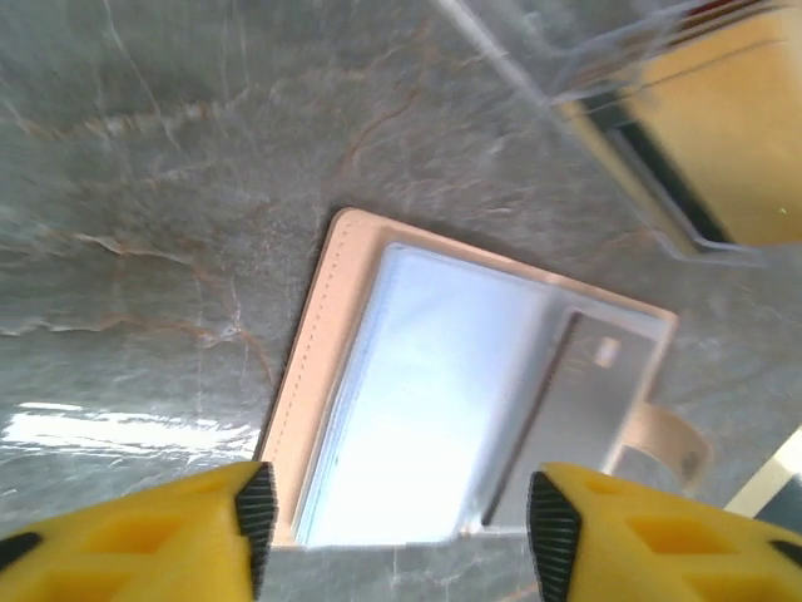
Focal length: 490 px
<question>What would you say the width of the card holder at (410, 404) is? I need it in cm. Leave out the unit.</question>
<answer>10.2</answer>
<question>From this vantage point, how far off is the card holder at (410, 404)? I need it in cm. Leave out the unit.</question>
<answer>15.2</answer>
